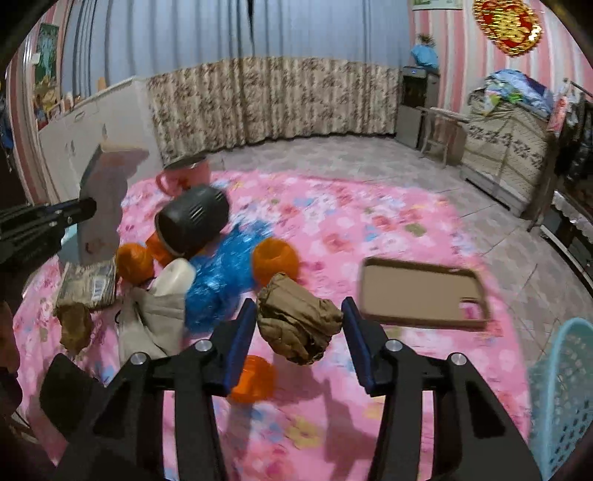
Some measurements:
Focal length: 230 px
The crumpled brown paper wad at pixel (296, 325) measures 2 in across.
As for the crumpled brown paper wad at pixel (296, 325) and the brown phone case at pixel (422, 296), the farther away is the brown phone case.
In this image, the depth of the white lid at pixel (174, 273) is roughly 7 in.
